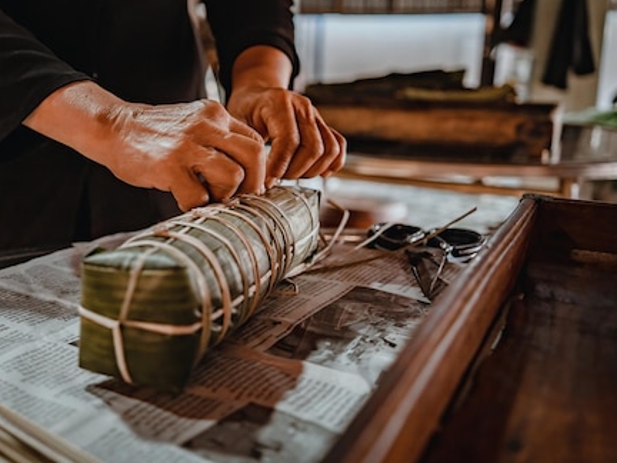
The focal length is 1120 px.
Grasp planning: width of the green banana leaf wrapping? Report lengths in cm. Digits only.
9.3
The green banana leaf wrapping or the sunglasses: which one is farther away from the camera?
sunglasses
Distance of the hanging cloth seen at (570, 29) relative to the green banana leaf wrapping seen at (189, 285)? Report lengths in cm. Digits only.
307.6
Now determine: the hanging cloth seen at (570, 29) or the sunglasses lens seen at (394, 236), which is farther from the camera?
hanging cloth
